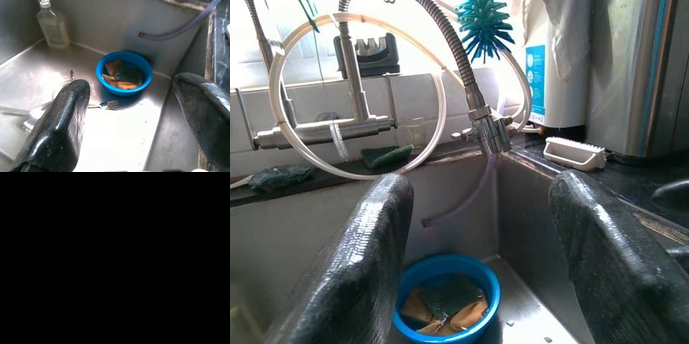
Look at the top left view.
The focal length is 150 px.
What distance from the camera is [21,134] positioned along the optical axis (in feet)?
1.056

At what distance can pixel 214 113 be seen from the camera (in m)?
0.062

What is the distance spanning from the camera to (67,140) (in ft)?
0.198

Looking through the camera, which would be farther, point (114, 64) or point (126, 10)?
point (114, 64)

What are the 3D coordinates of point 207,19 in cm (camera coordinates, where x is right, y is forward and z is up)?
(18.1, 27.3, 12.5)

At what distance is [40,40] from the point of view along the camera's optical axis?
53.0cm

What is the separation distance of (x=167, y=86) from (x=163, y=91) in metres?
0.023

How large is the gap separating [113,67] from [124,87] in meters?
0.077

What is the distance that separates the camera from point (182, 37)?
335 millimetres

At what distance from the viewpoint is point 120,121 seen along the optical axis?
0.353 meters

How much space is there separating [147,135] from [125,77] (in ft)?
0.542

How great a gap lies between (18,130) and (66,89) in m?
0.334

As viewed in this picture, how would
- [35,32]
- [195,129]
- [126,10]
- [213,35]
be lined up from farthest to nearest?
[35,32], [126,10], [213,35], [195,129]

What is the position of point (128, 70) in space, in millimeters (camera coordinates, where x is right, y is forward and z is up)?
(43, 427, 41)

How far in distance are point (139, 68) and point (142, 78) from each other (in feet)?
0.118

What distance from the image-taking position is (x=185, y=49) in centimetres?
34.8

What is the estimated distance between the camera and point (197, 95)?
0.244 ft

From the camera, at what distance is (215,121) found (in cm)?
6.2

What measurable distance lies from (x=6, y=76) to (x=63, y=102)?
0.479 meters

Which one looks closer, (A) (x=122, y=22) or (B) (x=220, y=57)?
(B) (x=220, y=57)

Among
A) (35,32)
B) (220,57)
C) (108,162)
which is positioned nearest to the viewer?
(220,57)

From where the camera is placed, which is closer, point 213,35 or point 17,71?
point 213,35

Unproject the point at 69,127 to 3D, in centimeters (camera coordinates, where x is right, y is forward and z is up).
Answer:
(-1.9, 6.0, -1.8)
